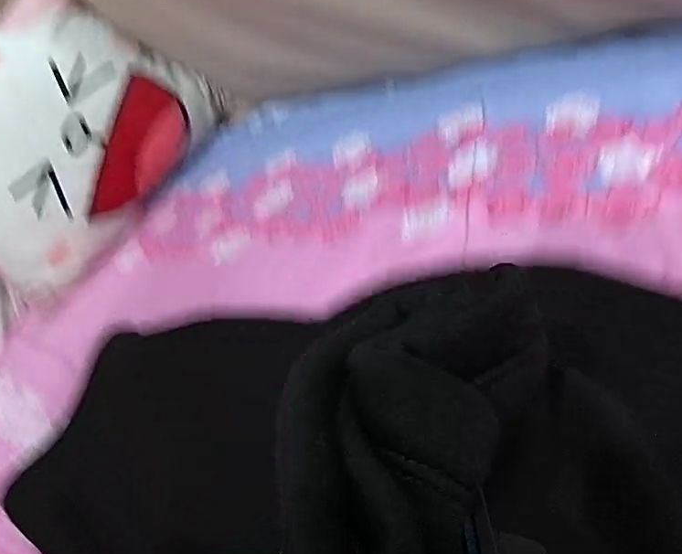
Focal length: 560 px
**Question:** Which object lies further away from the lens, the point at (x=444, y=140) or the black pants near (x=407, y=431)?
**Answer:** point at (x=444, y=140)

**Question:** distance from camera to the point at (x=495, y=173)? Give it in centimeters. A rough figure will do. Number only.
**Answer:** 33

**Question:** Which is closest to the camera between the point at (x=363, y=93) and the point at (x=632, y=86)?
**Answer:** point at (x=632, y=86)

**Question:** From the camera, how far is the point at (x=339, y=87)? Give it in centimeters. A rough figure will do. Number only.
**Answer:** 55

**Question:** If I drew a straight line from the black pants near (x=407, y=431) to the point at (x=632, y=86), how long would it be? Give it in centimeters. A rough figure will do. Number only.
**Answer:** 32

